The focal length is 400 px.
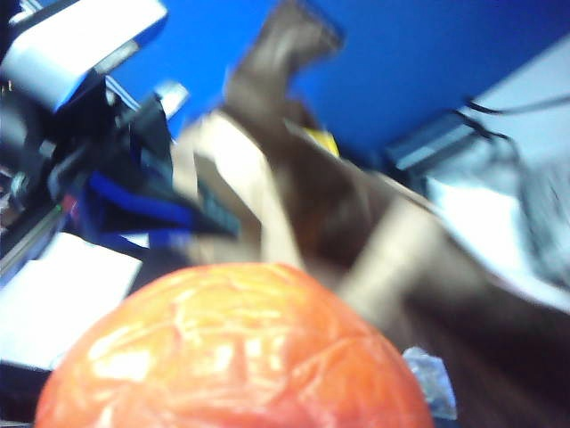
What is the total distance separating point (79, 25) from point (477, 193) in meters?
0.455

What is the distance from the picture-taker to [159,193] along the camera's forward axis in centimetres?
21.5

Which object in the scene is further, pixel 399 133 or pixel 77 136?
pixel 399 133

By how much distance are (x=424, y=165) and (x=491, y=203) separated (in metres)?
0.097

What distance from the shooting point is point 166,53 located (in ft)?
1.403

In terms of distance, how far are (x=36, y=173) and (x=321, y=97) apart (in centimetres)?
35.4

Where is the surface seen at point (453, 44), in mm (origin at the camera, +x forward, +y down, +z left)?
(511, -211, -205)

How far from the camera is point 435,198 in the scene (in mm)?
514

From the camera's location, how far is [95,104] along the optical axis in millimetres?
212

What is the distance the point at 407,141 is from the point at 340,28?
18.1 centimetres

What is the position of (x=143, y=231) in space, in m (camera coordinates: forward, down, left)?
(0.231, 0.011, 0.083)

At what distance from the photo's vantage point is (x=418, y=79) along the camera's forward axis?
0.521 metres

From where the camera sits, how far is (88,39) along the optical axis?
6.06 inches

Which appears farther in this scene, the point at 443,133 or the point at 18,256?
the point at 443,133

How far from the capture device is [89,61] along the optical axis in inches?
6.10

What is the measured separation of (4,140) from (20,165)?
0.013 m

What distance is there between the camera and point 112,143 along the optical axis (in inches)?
8.35

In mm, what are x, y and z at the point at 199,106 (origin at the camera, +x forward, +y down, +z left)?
(471, -123, 105)

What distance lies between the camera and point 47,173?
0.203 meters

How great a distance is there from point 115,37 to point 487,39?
1.672 feet
